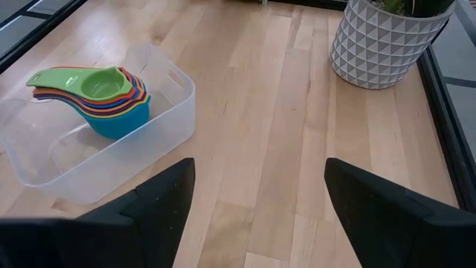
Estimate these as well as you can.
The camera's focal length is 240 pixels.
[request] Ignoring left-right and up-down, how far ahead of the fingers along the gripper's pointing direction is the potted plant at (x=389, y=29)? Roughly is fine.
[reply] 25 cm
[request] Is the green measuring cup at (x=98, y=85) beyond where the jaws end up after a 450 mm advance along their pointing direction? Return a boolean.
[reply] false
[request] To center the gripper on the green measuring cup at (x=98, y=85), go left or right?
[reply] left
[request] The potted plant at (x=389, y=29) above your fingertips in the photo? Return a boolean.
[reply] true
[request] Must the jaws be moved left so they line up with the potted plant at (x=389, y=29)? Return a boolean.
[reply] false
